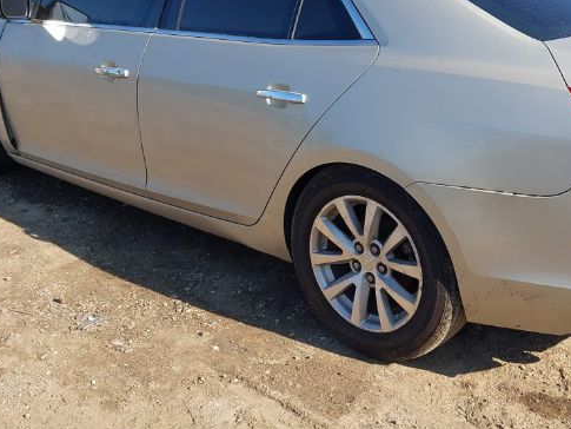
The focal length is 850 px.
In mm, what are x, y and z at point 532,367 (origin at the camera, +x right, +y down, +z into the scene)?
(986, 610, 3331)

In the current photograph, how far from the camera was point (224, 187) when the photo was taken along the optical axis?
12.2 ft

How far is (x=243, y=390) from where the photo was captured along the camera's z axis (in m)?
3.25

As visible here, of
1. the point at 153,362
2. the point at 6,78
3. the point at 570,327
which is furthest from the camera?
the point at 6,78

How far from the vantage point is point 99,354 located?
139 inches

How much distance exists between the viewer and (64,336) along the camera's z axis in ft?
12.1

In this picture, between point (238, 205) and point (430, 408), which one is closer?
point (430, 408)

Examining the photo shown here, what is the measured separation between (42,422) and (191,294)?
104 cm

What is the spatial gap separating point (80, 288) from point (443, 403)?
1.85 metres

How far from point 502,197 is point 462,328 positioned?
29.8 inches

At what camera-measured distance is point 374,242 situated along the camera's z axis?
322cm

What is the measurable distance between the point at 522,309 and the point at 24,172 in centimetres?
371

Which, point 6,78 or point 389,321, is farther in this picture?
point 6,78

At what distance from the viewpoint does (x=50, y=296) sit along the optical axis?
13.2 ft

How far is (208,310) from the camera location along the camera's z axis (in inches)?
151

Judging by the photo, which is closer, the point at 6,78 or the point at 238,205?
the point at 238,205

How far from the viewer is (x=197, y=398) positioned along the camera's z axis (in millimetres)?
3207

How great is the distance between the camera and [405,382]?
3.25 m

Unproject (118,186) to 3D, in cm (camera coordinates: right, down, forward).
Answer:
(-82, -14, 430)

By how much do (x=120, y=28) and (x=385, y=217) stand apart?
1.75 metres

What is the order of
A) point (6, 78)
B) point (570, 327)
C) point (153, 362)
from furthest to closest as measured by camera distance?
point (6, 78)
point (153, 362)
point (570, 327)

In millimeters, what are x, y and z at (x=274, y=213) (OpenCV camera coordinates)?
(-42, -3, 3561)

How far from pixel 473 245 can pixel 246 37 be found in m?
1.38
